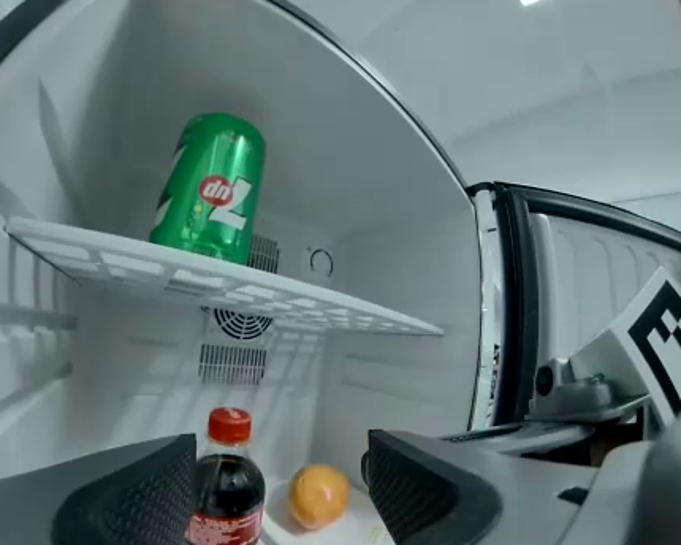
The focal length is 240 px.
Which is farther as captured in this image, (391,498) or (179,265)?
(179,265)

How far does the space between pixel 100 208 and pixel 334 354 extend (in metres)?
0.35

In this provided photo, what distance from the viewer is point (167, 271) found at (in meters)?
0.10

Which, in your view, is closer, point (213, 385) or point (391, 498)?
point (391, 498)

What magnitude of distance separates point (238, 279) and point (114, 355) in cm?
19.1

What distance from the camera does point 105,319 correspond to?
0.16m

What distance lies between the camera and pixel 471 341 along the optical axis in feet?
0.85

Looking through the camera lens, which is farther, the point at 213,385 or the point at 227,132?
the point at 213,385

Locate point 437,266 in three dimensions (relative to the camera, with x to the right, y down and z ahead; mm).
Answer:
(123, -9, 306)

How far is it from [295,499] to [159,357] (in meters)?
0.21

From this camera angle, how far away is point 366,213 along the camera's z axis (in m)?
0.33

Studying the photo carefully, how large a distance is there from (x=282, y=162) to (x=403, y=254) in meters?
0.20

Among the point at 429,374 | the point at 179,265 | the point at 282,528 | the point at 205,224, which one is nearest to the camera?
the point at 179,265

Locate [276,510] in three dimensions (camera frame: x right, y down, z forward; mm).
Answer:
(-58, 263, 179)

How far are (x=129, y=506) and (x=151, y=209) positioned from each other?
269 mm

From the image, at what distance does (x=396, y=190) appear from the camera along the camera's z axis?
284 mm

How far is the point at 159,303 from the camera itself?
20.4cm

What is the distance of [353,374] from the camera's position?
0.34 metres

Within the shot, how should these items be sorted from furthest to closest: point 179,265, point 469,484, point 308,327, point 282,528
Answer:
1. point 308,327
2. point 282,528
3. point 179,265
4. point 469,484

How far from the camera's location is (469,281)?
0.28m

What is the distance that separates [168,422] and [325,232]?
34.1 cm

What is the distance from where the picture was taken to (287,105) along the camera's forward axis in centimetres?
17.5

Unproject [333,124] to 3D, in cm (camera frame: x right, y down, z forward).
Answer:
(-0.2, -12.8, 19.7)
